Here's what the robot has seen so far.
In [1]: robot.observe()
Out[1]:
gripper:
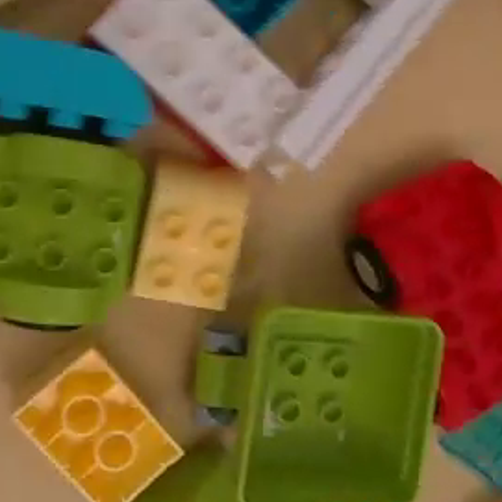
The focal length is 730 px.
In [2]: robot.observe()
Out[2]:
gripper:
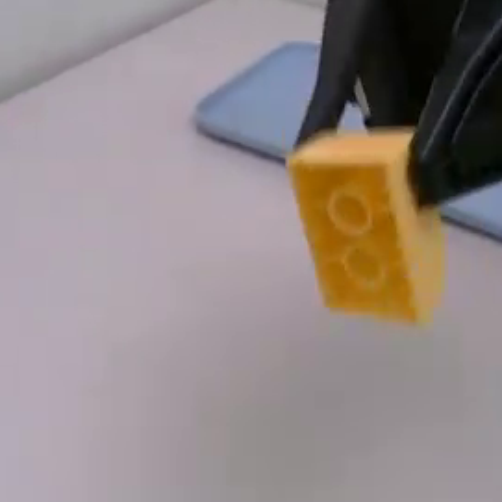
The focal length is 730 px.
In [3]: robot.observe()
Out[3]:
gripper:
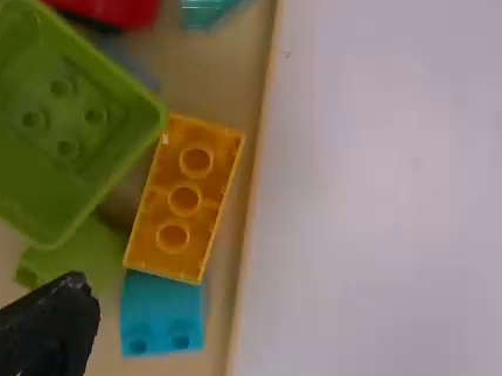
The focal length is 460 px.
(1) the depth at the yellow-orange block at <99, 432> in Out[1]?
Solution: approximately 23.5 centimeters
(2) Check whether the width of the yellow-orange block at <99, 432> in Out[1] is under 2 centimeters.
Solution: no
